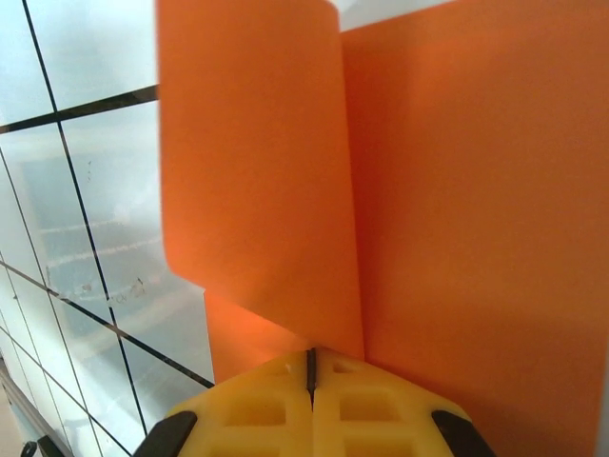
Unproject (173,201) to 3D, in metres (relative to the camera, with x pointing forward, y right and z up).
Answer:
(0.115, -0.040, 0.010)

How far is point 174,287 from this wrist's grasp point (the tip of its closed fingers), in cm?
6.3

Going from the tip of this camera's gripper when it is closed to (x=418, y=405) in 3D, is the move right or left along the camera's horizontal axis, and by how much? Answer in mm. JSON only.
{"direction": "right", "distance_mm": 18}

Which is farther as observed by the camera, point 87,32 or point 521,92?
point 87,32

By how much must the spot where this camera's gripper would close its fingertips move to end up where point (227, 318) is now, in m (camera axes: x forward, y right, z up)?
(0.022, -0.025, 0.008)

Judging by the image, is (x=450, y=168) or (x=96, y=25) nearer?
(x=450, y=168)

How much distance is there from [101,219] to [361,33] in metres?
0.133

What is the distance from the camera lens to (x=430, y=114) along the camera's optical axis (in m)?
0.060

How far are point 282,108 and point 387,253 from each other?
3.6 centimetres

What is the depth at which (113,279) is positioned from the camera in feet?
0.541

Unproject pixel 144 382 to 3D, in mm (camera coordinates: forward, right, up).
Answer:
(179, -77, -72)

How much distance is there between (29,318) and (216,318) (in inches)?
11.10

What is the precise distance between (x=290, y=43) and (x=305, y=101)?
1.0cm

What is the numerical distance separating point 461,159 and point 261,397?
55 mm

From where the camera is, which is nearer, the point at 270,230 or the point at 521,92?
the point at 521,92

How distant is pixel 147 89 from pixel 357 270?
0.079 m

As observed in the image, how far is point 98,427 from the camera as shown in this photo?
26.7cm

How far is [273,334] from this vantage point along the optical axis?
0.101 metres

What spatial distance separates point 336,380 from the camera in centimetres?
7.4

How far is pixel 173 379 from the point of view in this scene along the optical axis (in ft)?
0.510

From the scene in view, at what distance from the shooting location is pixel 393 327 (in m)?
0.078

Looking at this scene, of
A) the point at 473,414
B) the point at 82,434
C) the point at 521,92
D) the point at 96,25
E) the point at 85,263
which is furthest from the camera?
the point at 82,434

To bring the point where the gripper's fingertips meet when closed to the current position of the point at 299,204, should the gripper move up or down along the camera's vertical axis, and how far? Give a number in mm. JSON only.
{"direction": "up", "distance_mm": 41}

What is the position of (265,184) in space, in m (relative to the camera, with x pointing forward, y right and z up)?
(0.085, -0.009, 0.011)

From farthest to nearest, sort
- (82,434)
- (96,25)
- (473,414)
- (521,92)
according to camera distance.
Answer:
(82,434) → (96,25) → (473,414) → (521,92)

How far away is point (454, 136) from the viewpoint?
0.059m

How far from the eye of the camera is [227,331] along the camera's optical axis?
0.382ft
